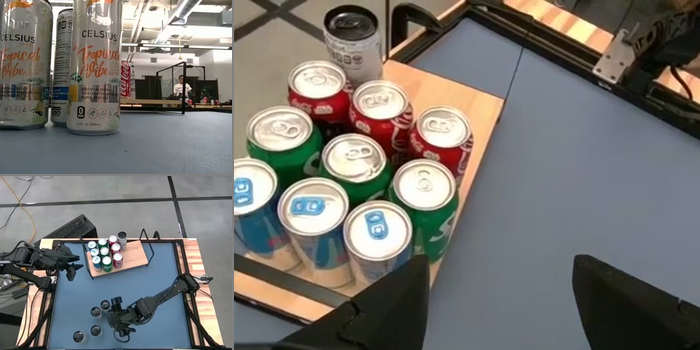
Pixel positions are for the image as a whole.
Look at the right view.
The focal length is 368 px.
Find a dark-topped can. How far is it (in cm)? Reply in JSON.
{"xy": [353, 41], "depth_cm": 36.0}
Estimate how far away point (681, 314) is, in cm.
6.8
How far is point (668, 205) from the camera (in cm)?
59.2
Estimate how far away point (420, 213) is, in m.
0.316
